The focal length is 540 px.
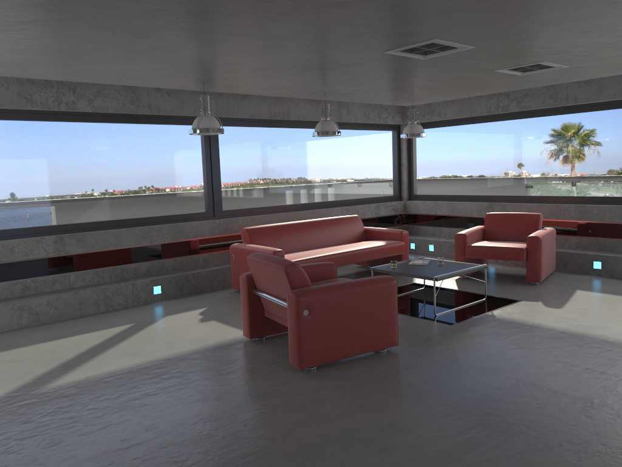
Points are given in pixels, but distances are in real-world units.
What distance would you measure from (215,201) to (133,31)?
433 cm

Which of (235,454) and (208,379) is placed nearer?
(235,454)

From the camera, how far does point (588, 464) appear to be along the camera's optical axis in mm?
2898

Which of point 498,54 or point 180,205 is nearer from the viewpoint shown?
point 498,54

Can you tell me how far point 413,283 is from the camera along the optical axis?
24.9ft

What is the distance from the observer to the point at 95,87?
672cm

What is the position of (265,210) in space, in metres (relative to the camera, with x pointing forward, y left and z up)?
(8.63, 0.72, 0.36)

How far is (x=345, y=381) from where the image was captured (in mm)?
4166

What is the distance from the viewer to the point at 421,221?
34.2 ft

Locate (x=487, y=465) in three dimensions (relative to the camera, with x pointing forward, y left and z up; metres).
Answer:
(2.93, -0.96, -1.26)

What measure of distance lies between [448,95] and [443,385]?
5.08 meters

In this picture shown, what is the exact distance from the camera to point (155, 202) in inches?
294

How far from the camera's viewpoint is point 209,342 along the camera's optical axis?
17.3 ft

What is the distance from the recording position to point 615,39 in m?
4.59

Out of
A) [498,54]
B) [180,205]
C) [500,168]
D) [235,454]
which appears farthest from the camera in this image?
[500,168]

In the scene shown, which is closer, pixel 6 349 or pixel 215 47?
pixel 215 47

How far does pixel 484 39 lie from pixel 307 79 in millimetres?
2203

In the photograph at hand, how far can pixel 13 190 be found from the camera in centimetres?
633

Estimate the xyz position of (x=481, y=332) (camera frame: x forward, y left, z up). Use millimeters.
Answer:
(5240, -1663, -966)

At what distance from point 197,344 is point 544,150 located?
6.38 meters

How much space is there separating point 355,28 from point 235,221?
469 centimetres

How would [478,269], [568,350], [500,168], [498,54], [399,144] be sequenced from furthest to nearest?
[399,144] > [500,168] > [478,269] > [498,54] > [568,350]

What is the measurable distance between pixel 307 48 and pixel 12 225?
421cm
